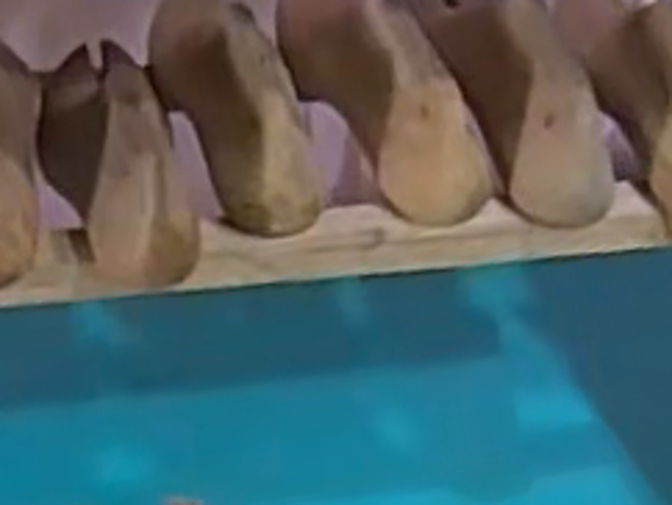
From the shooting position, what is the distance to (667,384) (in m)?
1.013

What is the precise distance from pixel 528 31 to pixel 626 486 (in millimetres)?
320

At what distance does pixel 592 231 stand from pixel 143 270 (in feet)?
0.794

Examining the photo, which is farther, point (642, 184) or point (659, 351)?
point (659, 351)

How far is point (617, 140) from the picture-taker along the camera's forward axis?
34.84 inches

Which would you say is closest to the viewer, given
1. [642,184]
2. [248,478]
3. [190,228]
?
[190,228]

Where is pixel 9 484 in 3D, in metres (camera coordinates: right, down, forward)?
(-0.201, 0.143, 0.966)

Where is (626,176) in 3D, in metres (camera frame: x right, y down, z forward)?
(0.153, -0.041, 0.848)

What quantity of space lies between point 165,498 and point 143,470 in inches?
0.97

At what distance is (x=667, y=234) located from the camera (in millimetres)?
839

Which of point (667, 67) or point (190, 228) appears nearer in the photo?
point (190, 228)

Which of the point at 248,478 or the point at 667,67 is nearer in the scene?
the point at 667,67

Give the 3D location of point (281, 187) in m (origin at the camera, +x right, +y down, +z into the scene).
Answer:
(-0.027, -0.032, 0.781)

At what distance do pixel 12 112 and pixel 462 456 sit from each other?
37.7 cm

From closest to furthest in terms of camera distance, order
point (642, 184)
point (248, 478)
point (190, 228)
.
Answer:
point (190, 228)
point (642, 184)
point (248, 478)

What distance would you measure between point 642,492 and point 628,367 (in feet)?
0.258

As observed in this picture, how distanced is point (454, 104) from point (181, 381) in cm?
34.0

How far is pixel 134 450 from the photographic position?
0.998 meters

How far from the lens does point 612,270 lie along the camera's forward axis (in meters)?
1.044

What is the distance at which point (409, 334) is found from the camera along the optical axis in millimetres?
1075

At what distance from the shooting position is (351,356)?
3.490ft

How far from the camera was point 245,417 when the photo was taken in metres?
1.024

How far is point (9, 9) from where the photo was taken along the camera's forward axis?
1.066m
